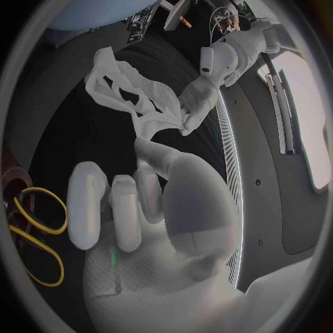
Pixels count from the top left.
* **more distant: the spot at (123, 131) or the spot at (228, 161):** the spot at (228, 161)
* **more distant: the spot at (200, 139) or the spot at (120, 165):** the spot at (200, 139)
* **more distant: the spot at (139, 64) or the spot at (228, 93):** the spot at (228, 93)
* **depth at the spot at (162, 142):** 67.5 centimeters
